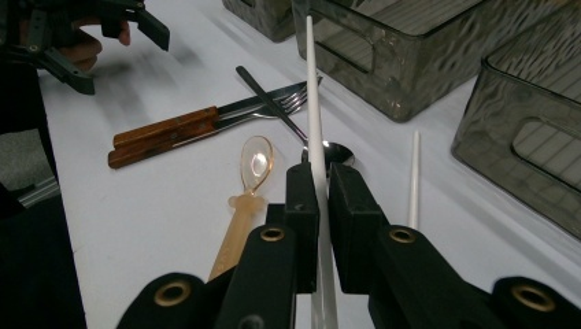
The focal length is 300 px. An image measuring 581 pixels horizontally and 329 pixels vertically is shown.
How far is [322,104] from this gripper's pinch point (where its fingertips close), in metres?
0.17

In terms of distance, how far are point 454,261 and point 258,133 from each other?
0.17m

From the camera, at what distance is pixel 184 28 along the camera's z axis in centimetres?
41.6

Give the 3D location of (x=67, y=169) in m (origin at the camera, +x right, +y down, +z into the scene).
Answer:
(-0.207, 0.004, 0.275)

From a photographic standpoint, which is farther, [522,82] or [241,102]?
[241,102]

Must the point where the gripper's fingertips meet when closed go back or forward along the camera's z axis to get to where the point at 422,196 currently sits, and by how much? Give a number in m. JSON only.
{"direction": "forward", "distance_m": 0.091}

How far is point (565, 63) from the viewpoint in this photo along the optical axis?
0.26m

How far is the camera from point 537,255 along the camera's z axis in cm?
17.0

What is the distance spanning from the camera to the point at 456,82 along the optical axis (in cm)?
25.1

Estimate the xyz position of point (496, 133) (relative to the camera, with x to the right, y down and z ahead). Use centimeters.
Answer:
(12.3, -1.8, 17.7)

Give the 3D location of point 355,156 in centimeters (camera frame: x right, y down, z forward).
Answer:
(5.0, -0.6, 23.1)

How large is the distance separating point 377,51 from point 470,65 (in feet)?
0.29

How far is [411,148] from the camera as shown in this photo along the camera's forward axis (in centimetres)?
22.8

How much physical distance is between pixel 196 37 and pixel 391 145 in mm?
302

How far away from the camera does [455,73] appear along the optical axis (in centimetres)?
23.8

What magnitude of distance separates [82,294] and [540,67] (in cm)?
36.9

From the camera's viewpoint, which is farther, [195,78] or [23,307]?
[195,78]

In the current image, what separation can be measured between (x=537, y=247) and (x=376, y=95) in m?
0.15

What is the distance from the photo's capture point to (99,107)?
0.33m

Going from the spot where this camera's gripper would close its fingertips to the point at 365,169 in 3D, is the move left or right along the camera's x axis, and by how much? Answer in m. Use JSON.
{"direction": "right", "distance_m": 0.047}

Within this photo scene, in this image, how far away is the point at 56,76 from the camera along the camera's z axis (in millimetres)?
250

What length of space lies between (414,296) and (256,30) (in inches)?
15.13

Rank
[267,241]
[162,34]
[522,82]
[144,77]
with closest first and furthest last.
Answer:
1. [267,241]
2. [522,82]
3. [162,34]
4. [144,77]

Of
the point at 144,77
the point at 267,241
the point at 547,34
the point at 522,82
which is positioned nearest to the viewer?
the point at 267,241

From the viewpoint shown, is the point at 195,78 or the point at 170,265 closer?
the point at 170,265

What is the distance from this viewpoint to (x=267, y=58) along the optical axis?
33.5 cm

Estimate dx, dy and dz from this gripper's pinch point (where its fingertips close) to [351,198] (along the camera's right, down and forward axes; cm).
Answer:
(0.7, 0.2, -3.4)
